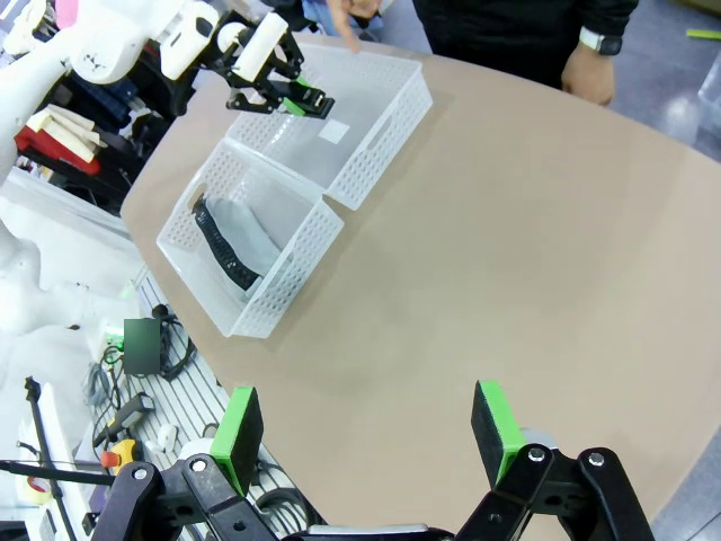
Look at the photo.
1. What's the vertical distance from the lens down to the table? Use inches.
16.3 inches
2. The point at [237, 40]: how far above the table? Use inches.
9.7 inches
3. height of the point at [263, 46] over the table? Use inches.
9.1 inches
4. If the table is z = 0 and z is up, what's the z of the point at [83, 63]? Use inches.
14.2 inches
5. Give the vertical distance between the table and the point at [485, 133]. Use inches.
0.0 inches
